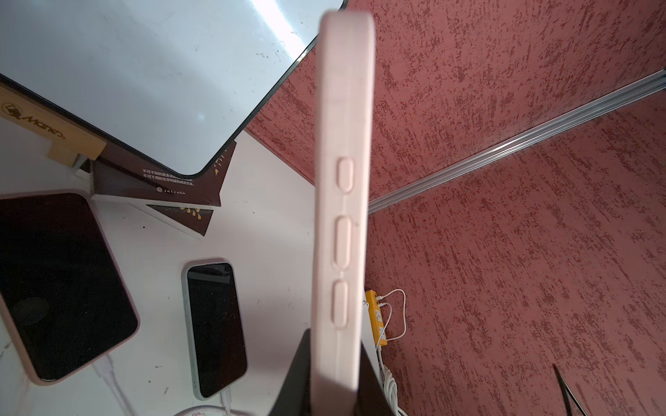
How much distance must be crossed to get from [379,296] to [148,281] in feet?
2.317

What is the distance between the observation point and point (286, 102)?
0.531 meters

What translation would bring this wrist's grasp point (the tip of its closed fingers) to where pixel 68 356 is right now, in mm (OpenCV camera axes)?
(-219, 67, 99)

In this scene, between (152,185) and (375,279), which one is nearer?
(152,185)

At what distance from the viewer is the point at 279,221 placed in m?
0.524

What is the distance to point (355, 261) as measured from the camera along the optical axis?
0.172ft

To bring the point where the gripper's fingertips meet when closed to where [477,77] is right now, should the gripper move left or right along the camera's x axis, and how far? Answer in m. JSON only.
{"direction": "right", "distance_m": 0.344}

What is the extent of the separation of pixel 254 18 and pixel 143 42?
106mm

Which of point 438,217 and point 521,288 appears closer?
point 521,288

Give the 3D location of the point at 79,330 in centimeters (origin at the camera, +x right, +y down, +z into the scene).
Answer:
(-22.1, 10.3, 20.5)

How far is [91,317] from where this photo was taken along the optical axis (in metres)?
0.214

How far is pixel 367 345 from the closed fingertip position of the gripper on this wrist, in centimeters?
66.5

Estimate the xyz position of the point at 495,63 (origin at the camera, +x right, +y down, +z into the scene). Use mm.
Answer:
(371, -300, 523)

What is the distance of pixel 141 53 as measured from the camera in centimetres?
21.8

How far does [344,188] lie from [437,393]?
83.5 cm

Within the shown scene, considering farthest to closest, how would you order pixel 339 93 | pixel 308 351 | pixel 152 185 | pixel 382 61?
pixel 382 61
pixel 152 185
pixel 308 351
pixel 339 93

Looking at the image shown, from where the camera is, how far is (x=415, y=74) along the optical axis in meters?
0.515

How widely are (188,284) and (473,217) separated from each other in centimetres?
80.0

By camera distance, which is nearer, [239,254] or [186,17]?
[186,17]

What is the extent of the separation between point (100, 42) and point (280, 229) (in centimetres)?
37.6

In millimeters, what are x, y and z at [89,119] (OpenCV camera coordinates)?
(-234, -79, 226)

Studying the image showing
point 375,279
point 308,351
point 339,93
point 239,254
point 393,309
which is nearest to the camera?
point 339,93

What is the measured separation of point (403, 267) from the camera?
2.701 feet

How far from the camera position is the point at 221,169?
407 mm

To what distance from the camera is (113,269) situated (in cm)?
23.8

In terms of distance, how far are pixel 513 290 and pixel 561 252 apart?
0.504ft

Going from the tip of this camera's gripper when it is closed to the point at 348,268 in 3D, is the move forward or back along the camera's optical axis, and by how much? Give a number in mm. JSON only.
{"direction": "back", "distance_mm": 43}
